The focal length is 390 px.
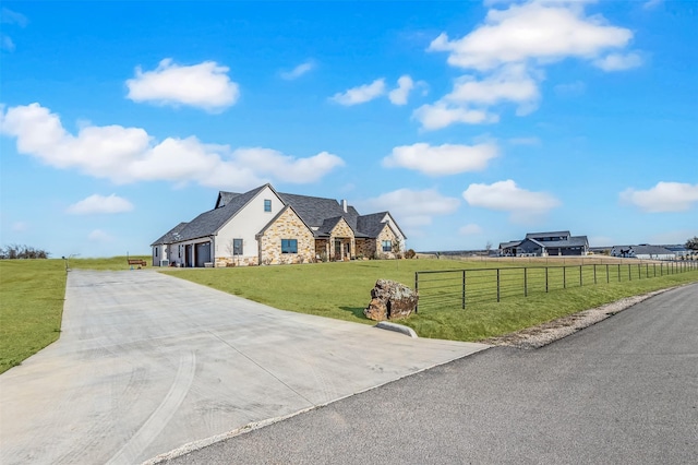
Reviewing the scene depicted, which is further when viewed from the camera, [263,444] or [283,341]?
[283,341]

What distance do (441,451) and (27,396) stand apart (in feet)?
19.0

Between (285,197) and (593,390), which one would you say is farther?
(285,197)

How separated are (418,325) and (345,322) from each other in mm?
2147

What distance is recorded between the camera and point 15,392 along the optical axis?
5.82m

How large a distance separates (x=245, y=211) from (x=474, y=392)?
34.5m

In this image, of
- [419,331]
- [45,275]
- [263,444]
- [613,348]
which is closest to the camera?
[263,444]

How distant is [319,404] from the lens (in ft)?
17.1

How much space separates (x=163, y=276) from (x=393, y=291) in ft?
72.5

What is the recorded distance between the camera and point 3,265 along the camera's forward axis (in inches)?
1708

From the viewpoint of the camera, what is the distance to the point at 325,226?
46.2 metres

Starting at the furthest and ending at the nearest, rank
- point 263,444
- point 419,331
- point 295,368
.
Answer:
point 419,331
point 295,368
point 263,444

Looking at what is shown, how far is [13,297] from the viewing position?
57.7ft

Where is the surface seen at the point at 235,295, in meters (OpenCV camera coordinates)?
(-5.25, 2.89, 18.05)

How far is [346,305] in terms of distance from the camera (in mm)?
14914

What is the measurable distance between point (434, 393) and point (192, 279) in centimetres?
2274

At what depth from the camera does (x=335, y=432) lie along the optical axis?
173 inches

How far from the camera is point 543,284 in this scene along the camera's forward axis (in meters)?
22.6

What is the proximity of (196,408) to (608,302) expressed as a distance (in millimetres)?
17471

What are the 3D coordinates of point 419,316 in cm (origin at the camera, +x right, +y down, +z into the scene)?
(209, 248, 1166)

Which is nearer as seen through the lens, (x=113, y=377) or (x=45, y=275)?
(x=113, y=377)

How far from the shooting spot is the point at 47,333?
398 inches

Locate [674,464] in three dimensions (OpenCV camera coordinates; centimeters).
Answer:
(304, 216, 366)
